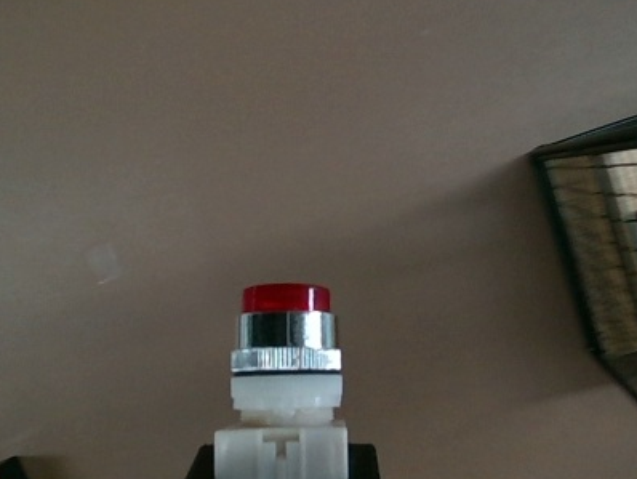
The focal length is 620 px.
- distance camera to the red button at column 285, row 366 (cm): 15
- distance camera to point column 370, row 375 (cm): 48
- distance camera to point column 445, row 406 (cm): 47
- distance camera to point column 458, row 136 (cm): 45
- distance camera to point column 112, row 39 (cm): 48
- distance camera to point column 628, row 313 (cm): 41
